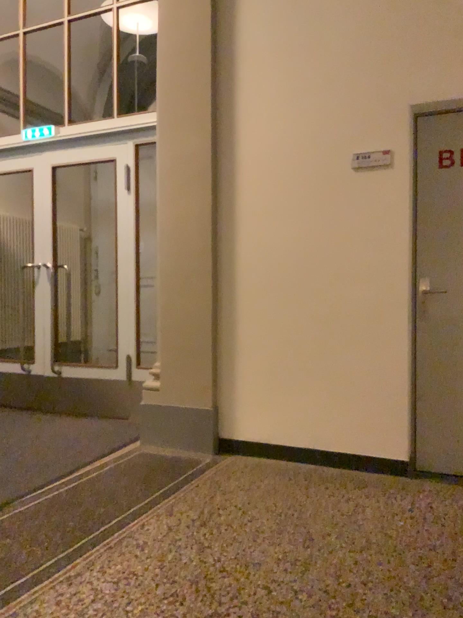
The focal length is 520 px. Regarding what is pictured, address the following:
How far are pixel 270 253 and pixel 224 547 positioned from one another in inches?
67.3

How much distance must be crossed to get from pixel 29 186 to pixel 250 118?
7.54 feet

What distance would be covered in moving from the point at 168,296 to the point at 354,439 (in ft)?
4.70

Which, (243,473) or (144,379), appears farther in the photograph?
(144,379)

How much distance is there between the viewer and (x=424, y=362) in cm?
292

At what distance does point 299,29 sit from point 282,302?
1.61 metres

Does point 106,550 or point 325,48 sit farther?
point 325,48

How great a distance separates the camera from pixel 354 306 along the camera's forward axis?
116 inches

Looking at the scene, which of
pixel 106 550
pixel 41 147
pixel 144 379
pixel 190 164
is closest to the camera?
pixel 106 550

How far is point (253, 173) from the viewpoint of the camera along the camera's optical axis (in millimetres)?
3180

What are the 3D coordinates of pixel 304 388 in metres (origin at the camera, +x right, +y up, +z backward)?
(0.43, -0.51, -3.07)

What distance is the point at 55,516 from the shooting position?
228 cm

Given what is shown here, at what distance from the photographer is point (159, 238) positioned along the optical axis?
3375 mm

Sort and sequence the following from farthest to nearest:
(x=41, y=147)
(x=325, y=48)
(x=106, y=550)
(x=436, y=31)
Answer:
(x=41, y=147)
(x=325, y=48)
(x=436, y=31)
(x=106, y=550)

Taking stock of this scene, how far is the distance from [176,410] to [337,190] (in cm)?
168

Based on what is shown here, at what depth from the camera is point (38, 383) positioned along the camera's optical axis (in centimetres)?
435

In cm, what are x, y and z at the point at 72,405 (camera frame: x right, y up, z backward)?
(-130, -85, -427)

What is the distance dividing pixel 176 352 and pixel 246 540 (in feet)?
4.85

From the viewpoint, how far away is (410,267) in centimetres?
289

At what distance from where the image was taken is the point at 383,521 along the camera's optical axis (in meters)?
2.23

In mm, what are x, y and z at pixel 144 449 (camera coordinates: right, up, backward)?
(-540, -922, -3260)

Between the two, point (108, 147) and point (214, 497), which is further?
point (108, 147)

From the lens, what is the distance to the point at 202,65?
322cm
